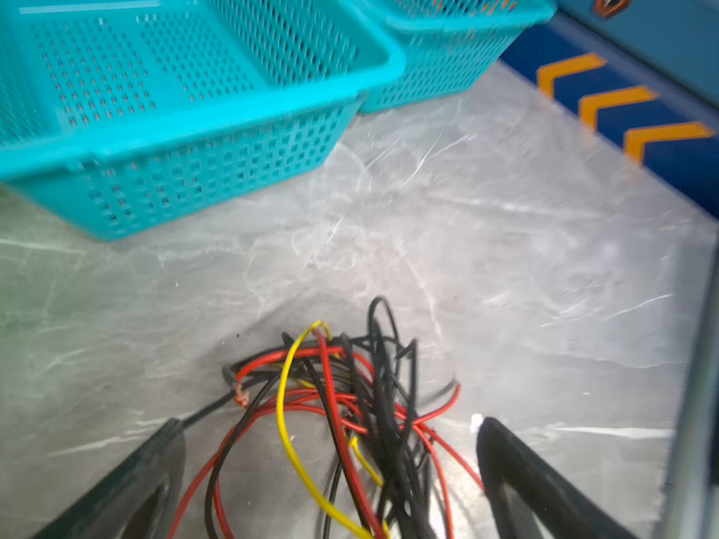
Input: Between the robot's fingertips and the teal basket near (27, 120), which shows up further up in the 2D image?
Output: the teal basket near (27, 120)
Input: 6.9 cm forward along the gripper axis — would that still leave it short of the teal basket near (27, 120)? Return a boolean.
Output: true
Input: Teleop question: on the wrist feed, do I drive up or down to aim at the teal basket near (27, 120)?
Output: up
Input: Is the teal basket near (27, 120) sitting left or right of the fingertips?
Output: left
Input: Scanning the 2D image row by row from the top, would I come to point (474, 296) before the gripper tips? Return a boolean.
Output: true
